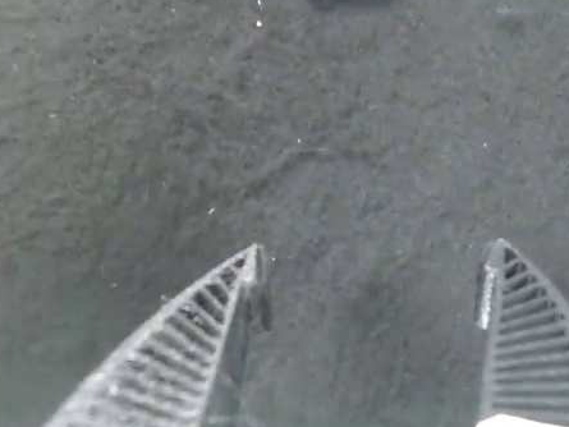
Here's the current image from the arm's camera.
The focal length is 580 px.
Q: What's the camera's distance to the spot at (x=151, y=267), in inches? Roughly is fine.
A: 7in.
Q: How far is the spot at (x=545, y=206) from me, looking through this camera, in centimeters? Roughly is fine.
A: 17cm.
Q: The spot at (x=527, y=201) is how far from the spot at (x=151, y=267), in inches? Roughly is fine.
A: 4in.
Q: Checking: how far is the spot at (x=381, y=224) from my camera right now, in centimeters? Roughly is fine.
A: 17cm.
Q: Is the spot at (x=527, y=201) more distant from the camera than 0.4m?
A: No.
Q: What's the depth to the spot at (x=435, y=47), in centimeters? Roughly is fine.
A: 19cm.
